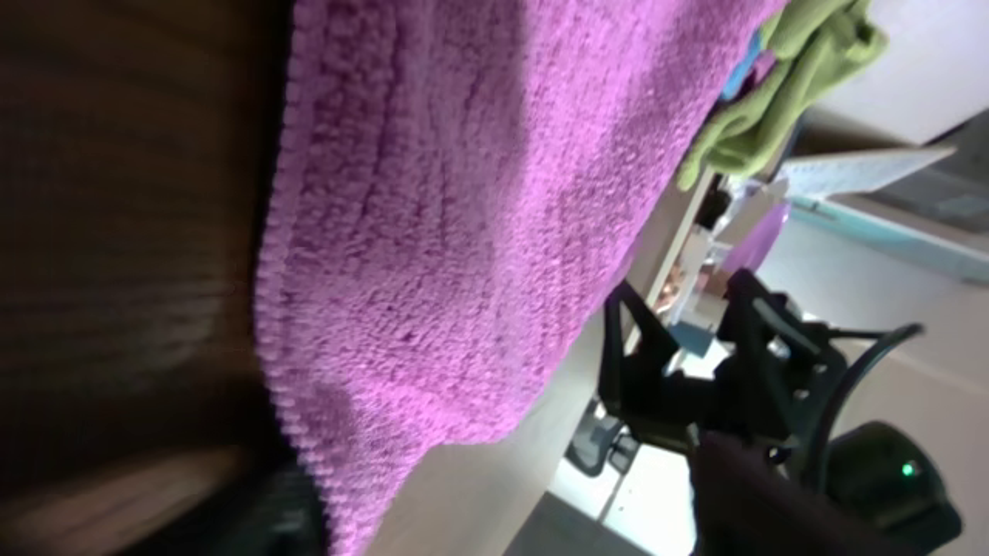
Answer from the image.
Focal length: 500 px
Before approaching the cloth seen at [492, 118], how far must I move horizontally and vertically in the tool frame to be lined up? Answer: 0.1 centimetres to the left / 5.6 centimetres up.
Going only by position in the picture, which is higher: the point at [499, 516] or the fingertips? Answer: The fingertips.
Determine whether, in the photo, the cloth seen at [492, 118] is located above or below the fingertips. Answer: Above.
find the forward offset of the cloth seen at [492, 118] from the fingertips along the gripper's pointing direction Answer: Around 4.2 centimetres.
